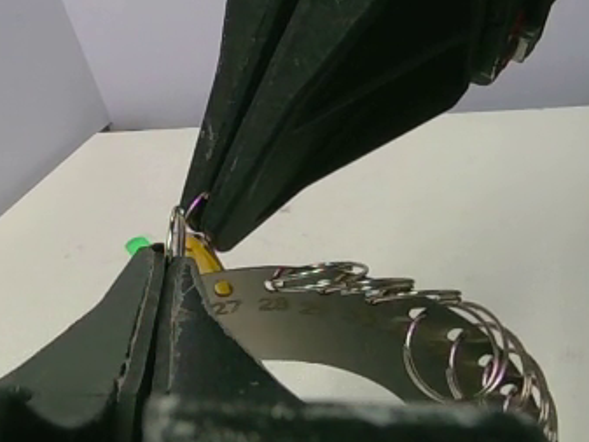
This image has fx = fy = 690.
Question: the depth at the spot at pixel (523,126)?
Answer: 0.700 metres

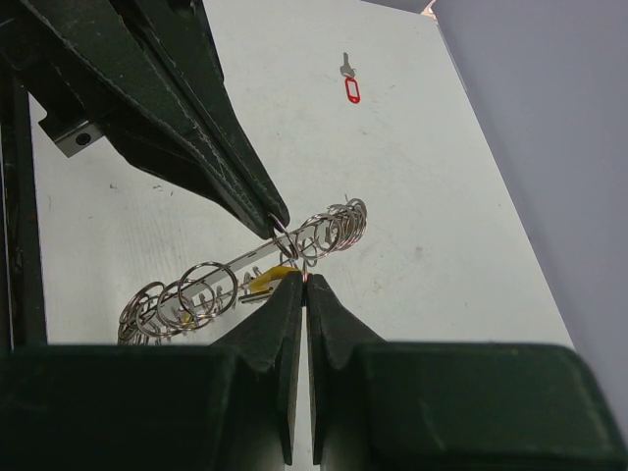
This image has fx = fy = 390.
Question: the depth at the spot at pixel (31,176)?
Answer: 0.365 metres

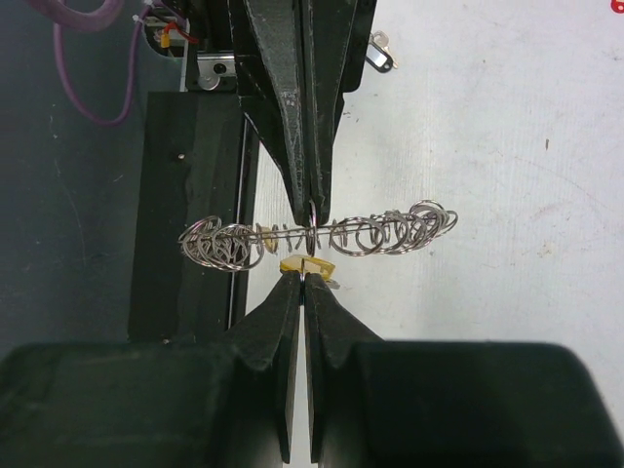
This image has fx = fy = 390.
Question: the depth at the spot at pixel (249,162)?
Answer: 0.498 metres

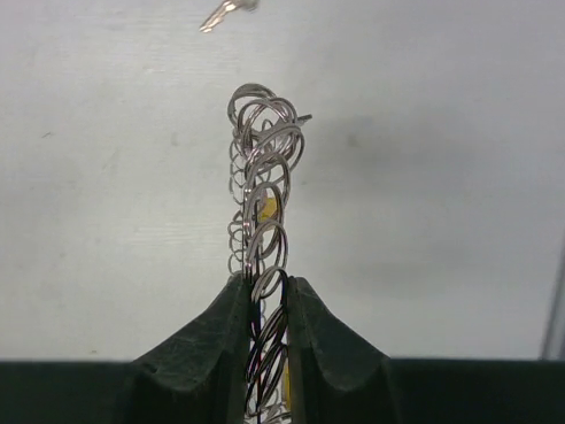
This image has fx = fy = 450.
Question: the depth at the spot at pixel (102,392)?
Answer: 0.031 metres

